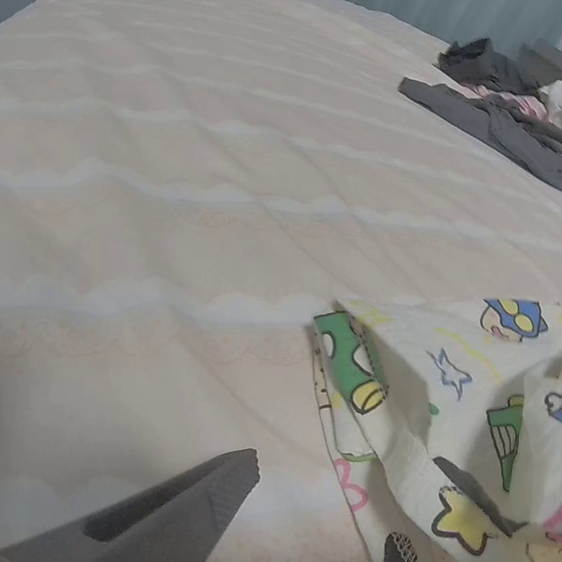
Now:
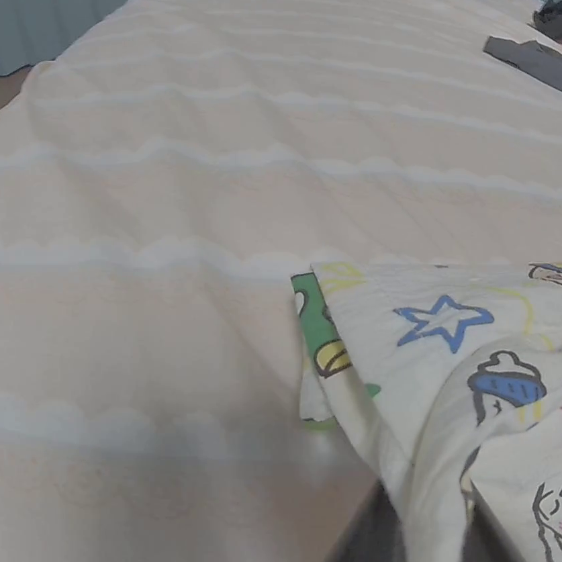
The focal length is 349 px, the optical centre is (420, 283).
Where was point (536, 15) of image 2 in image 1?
[442, 57]
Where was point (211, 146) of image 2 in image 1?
[153, 175]
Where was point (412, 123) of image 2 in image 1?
[349, 162]
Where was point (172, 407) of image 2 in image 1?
[167, 474]
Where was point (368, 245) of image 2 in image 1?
[332, 286]
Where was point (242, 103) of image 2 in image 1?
[178, 128]
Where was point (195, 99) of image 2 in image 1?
[127, 119]
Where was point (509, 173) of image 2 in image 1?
[439, 214]
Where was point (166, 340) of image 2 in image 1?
[143, 398]
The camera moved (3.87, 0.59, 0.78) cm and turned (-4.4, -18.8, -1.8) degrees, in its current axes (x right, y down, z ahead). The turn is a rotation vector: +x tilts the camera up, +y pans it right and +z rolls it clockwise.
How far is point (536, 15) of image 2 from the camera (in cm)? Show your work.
Match in image 1: (442, 57)
Lens distortion: too large to triangulate
Depth by eye ≈ 57.5 cm
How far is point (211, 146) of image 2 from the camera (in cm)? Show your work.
Match in image 1: (153, 175)
Lens distortion: too large to triangulate
Depth by eye ≈ 18.0 cm
